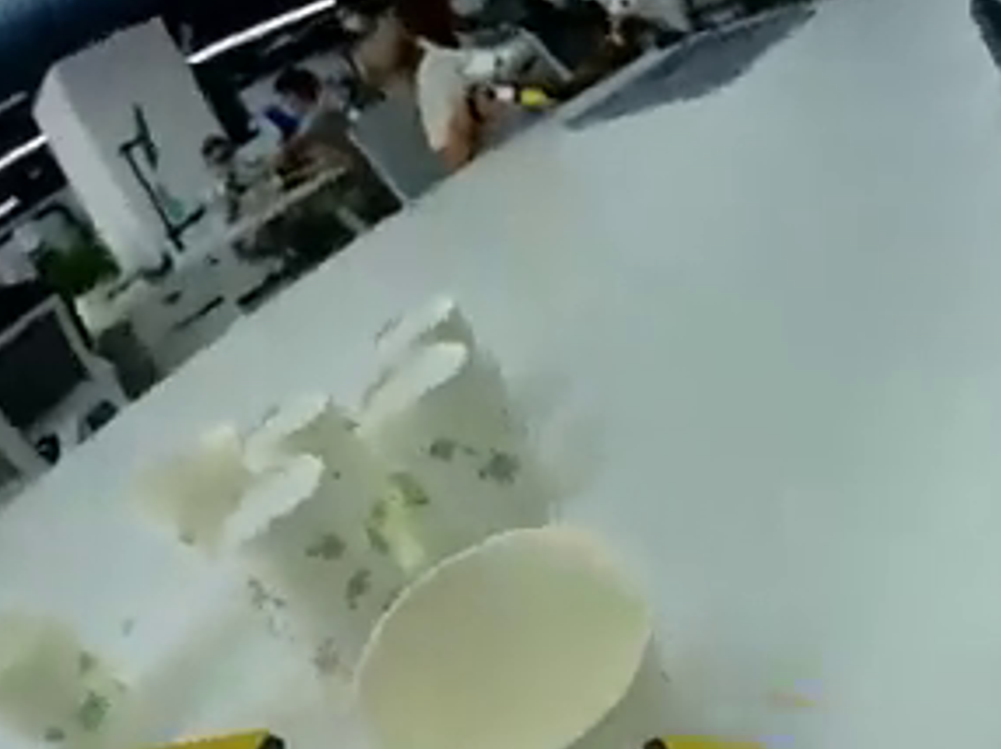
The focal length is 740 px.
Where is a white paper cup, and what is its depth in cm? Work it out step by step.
Pixel: (302, 537)
Opposite edges: (265, 618), (374, 499)
Span in pixels = √((374 - 265)² + (618 - 499)²) = 161 px
True span ≈ 6.2 cm
Distance = focal length × true span / span in pixels = 740 × 6.2 / 161 = 28.5 cm
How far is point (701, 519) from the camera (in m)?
0.28
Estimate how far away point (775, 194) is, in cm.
53.3
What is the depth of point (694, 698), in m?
0.21
